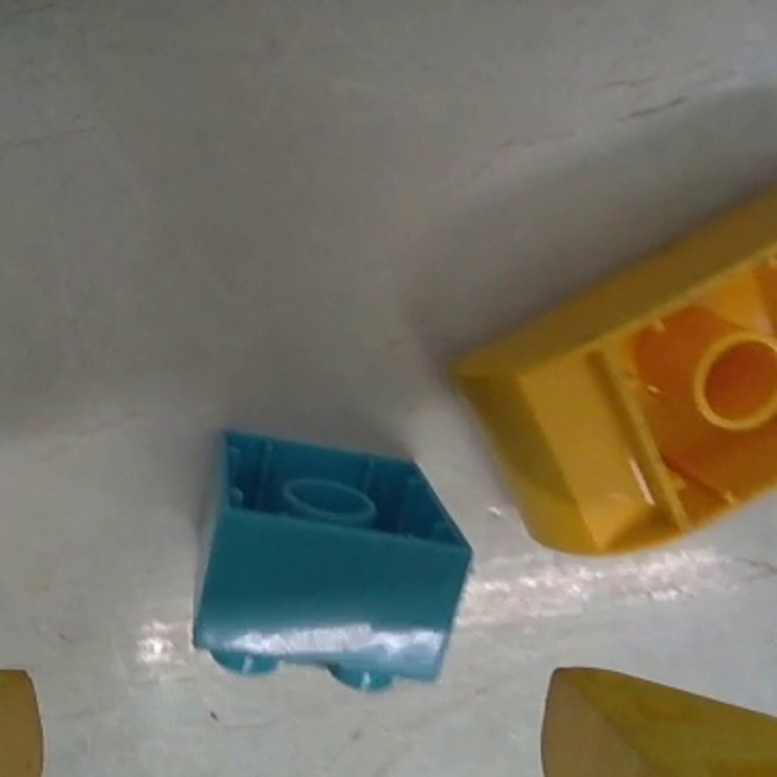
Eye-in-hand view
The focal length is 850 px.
(1) If the aim is to nudge the yellow lego at <760, 346> so it ends up further from the blue lego at <335, 561>, should the gripper contact the yellow lego at <760, 346> on its left or right side from the camera's perspective?
Solution: left
(2) To grab the yellow lego at <760, 346> from the side while staying clear of the blue lego at <335, 561>, approach from its left or right side, camera's view?
Solution: right
(3) Which of the blue lego at <335, 561> or the yellow lego at <760, 346> sits with a smaller gap to the image's upper border?
Solution: the yellow lego
(4) If y counts upward from the bottom of the image, does max(y of the yellow lego at <760, 346>, y of the blue lego at <335, 561>) equal the y of the yellow lego at <760, 346>?
Solution: yes
